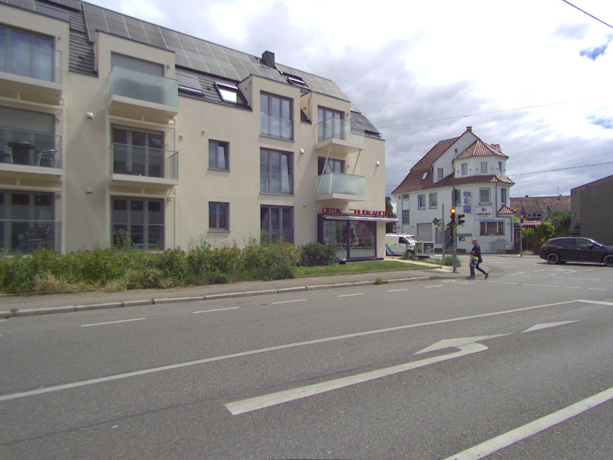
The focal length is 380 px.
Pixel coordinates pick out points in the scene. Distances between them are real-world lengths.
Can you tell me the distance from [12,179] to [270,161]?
1221 cm

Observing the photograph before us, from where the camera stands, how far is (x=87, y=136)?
1452 cm

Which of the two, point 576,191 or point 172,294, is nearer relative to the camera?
point 172,294

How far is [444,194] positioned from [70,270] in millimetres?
40105

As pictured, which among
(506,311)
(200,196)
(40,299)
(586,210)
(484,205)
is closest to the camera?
(506,311)

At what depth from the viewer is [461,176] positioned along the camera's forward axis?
137ft

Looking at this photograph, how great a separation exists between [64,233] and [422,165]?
41.6m

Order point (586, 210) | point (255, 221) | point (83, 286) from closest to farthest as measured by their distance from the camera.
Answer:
1. point (83, 286)
2. point (255, 221)
3. point (586, 210)

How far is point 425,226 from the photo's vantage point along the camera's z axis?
1794 inches

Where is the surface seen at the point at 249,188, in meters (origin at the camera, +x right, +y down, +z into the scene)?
(-2.77, -1.97, 18.48)

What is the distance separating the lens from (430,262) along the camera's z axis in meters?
21.7

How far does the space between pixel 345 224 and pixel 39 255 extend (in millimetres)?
15285

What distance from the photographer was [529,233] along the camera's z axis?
146 feet

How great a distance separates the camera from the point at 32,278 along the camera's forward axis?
32.1 ft

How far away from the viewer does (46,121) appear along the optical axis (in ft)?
45.7

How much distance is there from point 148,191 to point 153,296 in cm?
738

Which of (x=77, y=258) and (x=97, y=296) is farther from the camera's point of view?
(x=77, y=258)

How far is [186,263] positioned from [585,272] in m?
17.5

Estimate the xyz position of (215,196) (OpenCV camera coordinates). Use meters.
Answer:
(-4.17, -1.46, 17.46)

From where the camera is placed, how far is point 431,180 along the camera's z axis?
44.7 meters

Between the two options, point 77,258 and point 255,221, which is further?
point 255,221

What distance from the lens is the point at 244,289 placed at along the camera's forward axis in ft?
35.8

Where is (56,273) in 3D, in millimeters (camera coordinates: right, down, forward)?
(-6725, 1125, 10284)
